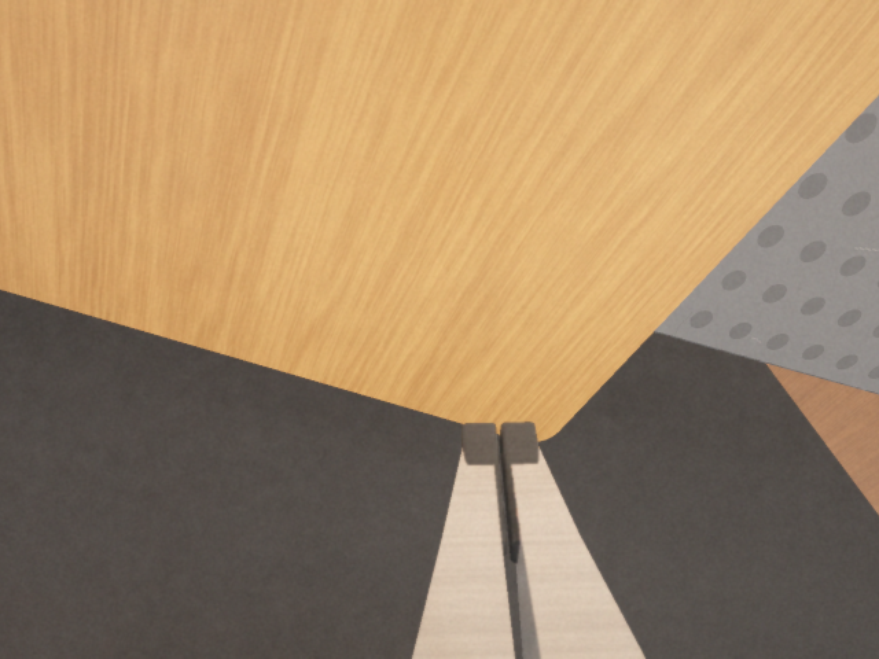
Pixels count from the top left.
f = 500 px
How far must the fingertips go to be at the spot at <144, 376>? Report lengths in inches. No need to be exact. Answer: ~15 in
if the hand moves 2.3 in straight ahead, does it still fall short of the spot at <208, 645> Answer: no
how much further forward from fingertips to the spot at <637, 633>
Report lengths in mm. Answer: ~58 mm
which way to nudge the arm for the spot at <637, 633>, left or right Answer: right
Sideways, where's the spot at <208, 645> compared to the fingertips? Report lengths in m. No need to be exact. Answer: left 0.15 m
